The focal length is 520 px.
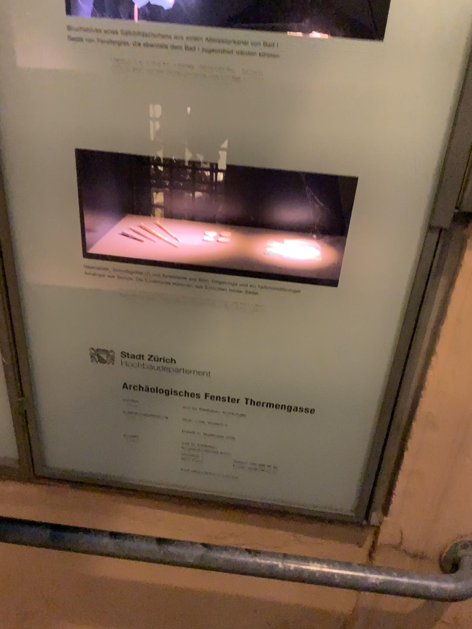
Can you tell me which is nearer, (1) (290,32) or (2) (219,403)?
(1) (290,32)

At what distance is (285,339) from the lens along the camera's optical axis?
0.78m

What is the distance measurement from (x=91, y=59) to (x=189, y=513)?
2.54ft

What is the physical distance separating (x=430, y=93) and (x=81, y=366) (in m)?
0.63

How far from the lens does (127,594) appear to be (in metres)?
1.10

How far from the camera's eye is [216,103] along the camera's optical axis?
0.63 m

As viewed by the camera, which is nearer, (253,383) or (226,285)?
(226,285)

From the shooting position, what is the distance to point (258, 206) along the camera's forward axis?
3.03 ft

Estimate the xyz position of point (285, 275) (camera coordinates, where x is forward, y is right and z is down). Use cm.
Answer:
(75, 7, -5)

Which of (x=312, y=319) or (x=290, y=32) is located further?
(x=312, y=319)

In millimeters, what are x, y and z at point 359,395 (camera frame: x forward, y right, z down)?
(807, 191, 136)

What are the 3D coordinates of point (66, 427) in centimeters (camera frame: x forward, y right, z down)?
(91, -29, 21)

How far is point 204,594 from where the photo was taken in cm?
108

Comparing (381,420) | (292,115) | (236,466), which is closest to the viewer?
(292,115)

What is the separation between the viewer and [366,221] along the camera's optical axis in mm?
677

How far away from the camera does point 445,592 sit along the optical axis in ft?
2.85

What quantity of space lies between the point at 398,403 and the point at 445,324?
0.15 metres

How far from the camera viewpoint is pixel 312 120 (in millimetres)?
631

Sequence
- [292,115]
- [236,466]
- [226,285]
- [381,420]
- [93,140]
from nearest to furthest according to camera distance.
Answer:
[292,115] → [93,140] → [226,285] → [381,420] → [236,466]

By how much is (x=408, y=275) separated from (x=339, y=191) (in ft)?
0.82

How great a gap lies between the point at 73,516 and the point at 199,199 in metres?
0.64

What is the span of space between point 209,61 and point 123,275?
1.03ft

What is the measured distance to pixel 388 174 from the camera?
65 centimetres
